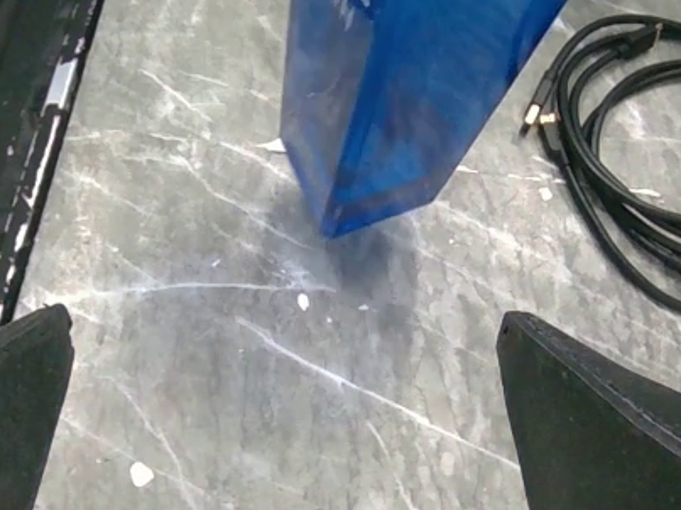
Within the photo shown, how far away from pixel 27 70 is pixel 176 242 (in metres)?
0.133

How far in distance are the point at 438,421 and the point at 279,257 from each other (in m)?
0.108

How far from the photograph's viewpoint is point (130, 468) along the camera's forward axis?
0.313 metres

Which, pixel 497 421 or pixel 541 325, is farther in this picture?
pixel 497 421

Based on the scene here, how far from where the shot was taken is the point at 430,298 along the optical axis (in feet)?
1.181

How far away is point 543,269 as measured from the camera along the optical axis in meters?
0.373

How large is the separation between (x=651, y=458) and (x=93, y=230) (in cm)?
31.6

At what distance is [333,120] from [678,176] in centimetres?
23.6

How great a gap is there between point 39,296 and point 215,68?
0.513ft

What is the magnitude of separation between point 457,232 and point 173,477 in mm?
180

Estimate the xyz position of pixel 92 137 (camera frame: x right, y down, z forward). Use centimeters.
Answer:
(-13.1, -6.2, 37.7)

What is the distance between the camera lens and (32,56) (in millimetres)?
392

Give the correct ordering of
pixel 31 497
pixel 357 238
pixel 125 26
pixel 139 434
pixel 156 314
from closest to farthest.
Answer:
pixel 31 497
pixel 139 434
pixel 156 314
pixel 357 238
pixel 125 26

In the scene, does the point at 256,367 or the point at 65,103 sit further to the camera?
the point at 65,103

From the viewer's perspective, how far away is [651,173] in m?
0.404

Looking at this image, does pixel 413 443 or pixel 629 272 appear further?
pixel 629 272

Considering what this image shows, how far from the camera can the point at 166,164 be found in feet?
1.231

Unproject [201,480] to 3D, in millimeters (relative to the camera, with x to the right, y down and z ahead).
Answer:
(-60, 97, 315)

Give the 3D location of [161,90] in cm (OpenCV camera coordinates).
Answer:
(-9.8, -9.0, 39.3)

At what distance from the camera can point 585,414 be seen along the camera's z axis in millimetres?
104

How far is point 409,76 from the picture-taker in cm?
22.7

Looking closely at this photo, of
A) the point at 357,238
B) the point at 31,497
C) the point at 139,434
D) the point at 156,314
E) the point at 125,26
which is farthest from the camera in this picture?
the point at 125,26

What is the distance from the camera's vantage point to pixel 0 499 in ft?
0.382
